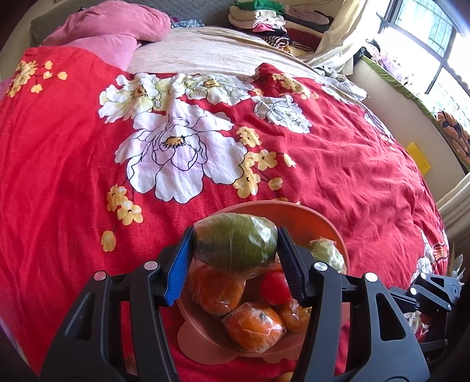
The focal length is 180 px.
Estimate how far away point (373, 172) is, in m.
0.235
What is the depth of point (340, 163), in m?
0.226
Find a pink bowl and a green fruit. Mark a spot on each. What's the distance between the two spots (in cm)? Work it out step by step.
Pink bowl: pixel (204, 341), depth: about 9.3 cm
Green fruit: pixel (234, 243), depth: about 9.7 cm
Difference in the image plane: about 8.1 cm
Depth difference = 9.7 - 9.3 = 0.4 cm
Straight-line distance = sqrt(difference in the image plane^2 + depth difference^2) = sqrt(8.1^2 + 0.4^2) = 8.1 cm
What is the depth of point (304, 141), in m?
0.240
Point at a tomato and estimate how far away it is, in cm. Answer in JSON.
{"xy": [275, 288], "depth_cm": 11.0}
